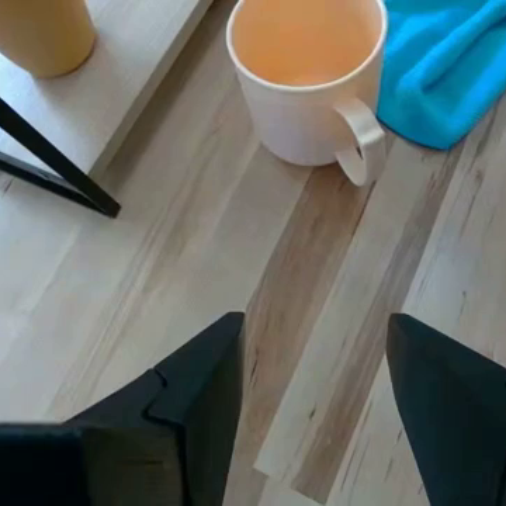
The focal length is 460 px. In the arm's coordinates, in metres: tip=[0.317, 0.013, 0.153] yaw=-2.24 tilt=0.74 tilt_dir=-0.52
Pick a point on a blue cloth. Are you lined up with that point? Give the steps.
Blue cloth: pixel (463, 42)
Going straight down, the gripper lands at: (339, 396)
Offset right in the image: about 0.096 m
Offset up in the image: about 0.230 m
Image right, in the arm's axes = (cos(yaw), sin(yaw)) = (cos(-2.24), sin(-2.24)) = (-0.620, -0.784)
Image up, in the arm's axes = (-sin(yaw), cos(yaw)) = (0.784, -0.620)
Move = offset right * image right + offset up * image up = 0.096 * (-0.620, -0.784) + 0.230 * (0.784, -0.620) = (0.121, -0.218) m
Target = tip + move = (0.317, 0.013) + (0.121, -0.218) = (0.438, -0.205) m
Length of the move = sqrt(0.121^2 + (-0.218)^2) = 0.249 m
Lined up (within 0.02 m)? 0.249 >= 0.02, so no
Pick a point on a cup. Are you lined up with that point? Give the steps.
Cup: pixel (302, 42)
Going straight down, the gripper lands at: (339, 396)
Offset right in the image: about -0.013 m
Offset up in the image: about 0.214 m
Image right, in the arm's axes = (cos(yaw), sin(yaw)) = (cos(-2.24), sin(-2.24)) = (-0.620, -0.784)
Image up, in the arm's axes = (-sin(yaw), cos(yaw)) = (0.784, -0.620)
Move = offset right * image right + offset up * image up = -0.013 * (-0.620, -0.784) + 0.214 * (0.784, -0.620) = (0.176, -0.122) m
Target = tip + move = (0.317, 0.013) + (0.176, -0.122) = (0.493, -0.109) m
Length of the move = sqrt(0.176^2 + (-0.122)^2) = 0.214 m
Lined up (within 0.02 m)? 0.214 >= 0.02, so no
